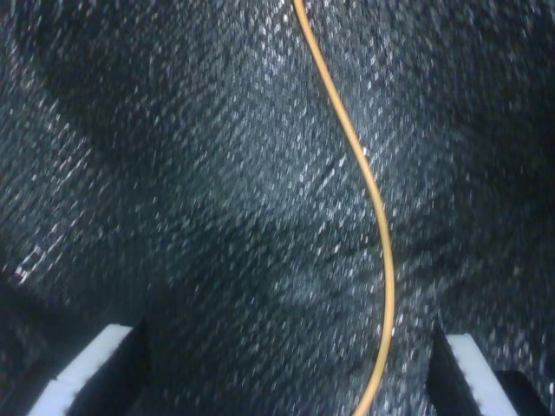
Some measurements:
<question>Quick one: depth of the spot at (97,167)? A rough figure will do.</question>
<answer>388 millimetres</answer>
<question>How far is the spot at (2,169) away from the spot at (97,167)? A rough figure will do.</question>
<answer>71 millimetres</answer>
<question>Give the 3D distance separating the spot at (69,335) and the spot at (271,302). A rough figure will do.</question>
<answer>142 millimetres</answer>
